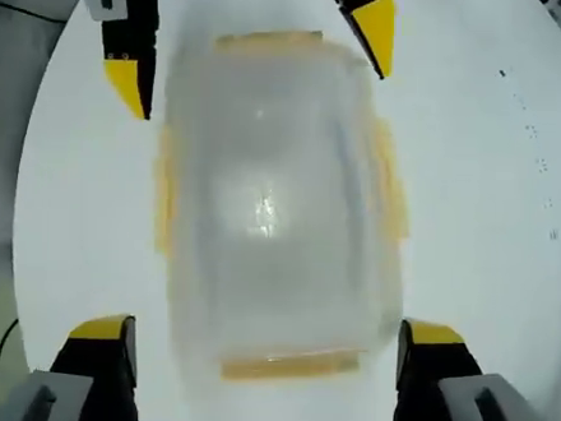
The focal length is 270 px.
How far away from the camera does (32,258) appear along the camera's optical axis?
0.17 meters

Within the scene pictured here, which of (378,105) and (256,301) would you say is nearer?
(256,301)

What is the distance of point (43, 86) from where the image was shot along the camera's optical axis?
206mm

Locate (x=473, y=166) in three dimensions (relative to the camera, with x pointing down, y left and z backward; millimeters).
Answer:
(-40, -183, -205)

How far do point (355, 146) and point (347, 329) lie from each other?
0.456ft

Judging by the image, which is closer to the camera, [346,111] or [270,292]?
[270,292]

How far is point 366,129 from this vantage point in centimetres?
20.5

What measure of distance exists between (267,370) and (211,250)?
9.8 centimetres

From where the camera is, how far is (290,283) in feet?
0.60

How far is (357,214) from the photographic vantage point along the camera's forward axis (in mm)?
193

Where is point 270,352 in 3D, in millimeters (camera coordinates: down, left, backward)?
(102, 5, -175)

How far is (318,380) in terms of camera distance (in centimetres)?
17.2

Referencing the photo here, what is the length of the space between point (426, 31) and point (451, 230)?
0.756 ft

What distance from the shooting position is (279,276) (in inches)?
7.26

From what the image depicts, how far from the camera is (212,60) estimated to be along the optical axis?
212 millimetres

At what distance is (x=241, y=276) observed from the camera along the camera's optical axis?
0.601 feet

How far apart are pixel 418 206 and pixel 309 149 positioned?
99 mm

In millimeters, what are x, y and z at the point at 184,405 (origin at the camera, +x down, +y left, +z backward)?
(156, 73, -164)

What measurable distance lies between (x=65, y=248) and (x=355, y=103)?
0.917 feet

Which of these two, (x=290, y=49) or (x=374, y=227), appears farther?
(x=290, y=49)

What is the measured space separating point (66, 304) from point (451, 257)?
0.33 meters
